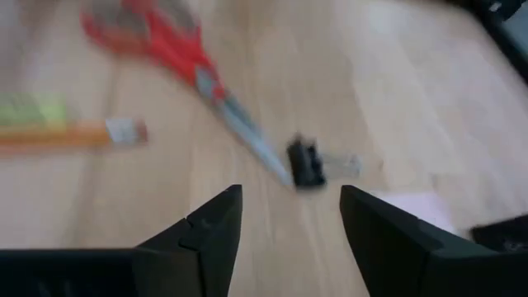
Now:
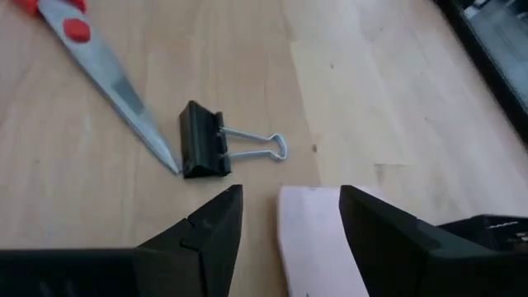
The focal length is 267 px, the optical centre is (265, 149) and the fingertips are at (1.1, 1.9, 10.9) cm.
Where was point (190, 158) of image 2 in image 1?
[299, 177]
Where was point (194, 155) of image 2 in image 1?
[300, 174]
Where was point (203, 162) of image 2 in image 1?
[307, 180]
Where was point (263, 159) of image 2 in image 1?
[347, 174]
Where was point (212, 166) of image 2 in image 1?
[313, 182]
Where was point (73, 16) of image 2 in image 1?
[216, 86]
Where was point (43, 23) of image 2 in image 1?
[197, 92]
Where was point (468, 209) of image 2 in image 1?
[516, 208]
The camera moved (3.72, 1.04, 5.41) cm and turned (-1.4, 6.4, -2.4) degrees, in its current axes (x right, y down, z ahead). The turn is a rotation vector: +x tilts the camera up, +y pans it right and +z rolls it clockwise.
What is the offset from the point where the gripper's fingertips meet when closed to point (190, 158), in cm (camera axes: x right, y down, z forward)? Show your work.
Match in image 1: (299, 177)
Lens distortion: small
Without the rotation = (299, 177) rotated by (1.4, -6.4, 2.4) degrees = (268, 171)
Disparity in x = 268 - 190 = 78 px
Pixels from centre = 268 - 265 = 3 px
Depth = (focal length × move right - pixels from centre × move ahead) / disparity = (267 × 3.72 - 3 × 5.41) / 78 = (993.24 - 16.23) / 78 = 977.01 / 78 = 12.5 cm
Right of the camera = (x - centre x) × depth / focal length = (190 - 265) × 12.5 / 267 = -3.5 cm
Down from the camera = (y - centre y) × depth / focal length = (158 - 149) × 12.5 / 267 = 0.4 cm
From the fingertips = (right, down, depth) - fingertips = (-3.5, 0.4, 12.5) - (1.1, 1.9, 10.9) = (-4.6, -1.5, 1.6) cm
If I closed now, would that point be between the fingertips? no
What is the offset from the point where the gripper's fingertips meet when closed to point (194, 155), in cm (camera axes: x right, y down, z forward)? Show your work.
Match in image 1: (300, 174)
Lens distortion: small
Without the rotation = (300, 174) rotated by (1.4, -6.4, 2.4) degrees = (269, 168)
Disparity in x = 269 - 194 = 75 px
Pixels from centre = 269 - 265 = 4 px
Depth = (focal length × move right - pixels from centre × move ahead) / disparity = (267 × 3.72 - 4 × 5.41) / 75 = (993.24 - 21.64) / 75 = 971.6 / 75 = 13.0 cm
Right of the camera = (x - centre x) × depth / focal length = (194 - 265) × 13.0 / 267 = -3.5 cm
Down from the camera = (y - centre y) × depth / focal length = (155 - 149) × 13.0 / 267 = 0.3 cm
From the fingertips = (right, down, depth) - fingertips = (-3.5, 0.3, 13.0) - (1.1, 1.9, 10.9) = (-4.6, -1.6, 2.1) cm
If I closed now, would that point be between the fingertips? no
